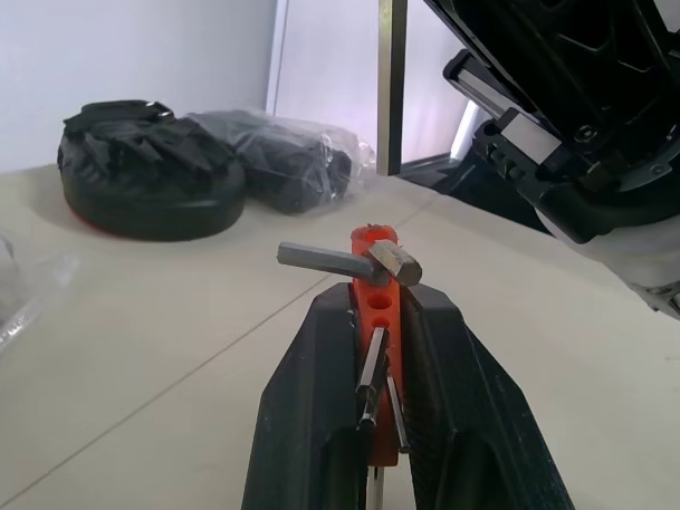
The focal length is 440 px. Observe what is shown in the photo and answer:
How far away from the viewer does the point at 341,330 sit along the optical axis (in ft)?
0.241

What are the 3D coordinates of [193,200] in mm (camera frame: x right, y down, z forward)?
(-151, -56, 455)

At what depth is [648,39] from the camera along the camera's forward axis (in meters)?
0.080

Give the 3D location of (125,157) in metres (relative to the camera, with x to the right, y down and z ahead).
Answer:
(-0.218, -0.099, 0.447)

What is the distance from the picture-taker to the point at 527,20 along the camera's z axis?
76mm

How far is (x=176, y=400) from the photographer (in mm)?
285

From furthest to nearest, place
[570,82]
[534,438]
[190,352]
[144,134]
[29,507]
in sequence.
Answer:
[144,134] > [190,352] > [29,507] > [570,82] > [534,438]

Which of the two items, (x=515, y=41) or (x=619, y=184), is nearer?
(x=515, y=41)

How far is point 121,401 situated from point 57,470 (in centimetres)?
5.2

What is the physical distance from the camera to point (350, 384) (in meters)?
0.063

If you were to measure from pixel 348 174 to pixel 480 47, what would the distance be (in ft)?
1.800

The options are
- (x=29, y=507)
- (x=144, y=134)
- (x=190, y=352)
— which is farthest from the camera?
(x=144, y=134)

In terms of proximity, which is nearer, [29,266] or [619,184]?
[619,184]

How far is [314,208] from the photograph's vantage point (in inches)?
23.16

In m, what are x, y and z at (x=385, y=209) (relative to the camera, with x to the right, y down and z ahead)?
(0.067, -0.066, 0.652)

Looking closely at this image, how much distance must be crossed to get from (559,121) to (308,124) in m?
0.554

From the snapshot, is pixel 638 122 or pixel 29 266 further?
pixel 29 266

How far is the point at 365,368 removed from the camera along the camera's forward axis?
0.229 ft

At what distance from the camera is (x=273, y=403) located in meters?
0.064

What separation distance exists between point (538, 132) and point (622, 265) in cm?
5.3

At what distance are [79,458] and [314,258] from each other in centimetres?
23.4

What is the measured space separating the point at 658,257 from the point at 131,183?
1.447ft

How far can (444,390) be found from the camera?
62 mm
